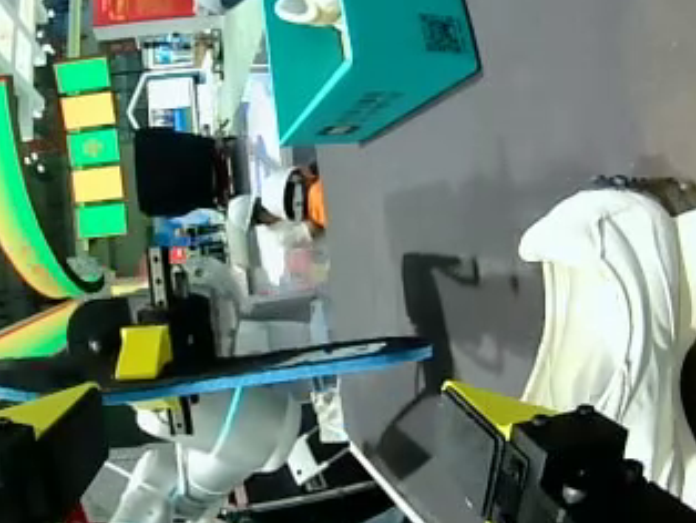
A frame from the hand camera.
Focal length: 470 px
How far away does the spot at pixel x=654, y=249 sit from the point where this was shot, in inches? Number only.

8

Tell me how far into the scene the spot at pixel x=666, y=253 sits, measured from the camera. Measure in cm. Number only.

22

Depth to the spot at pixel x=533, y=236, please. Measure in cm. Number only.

24

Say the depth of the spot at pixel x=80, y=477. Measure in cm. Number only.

9

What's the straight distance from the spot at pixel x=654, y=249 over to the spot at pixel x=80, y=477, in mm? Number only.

266

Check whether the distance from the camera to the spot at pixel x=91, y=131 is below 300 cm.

Nope

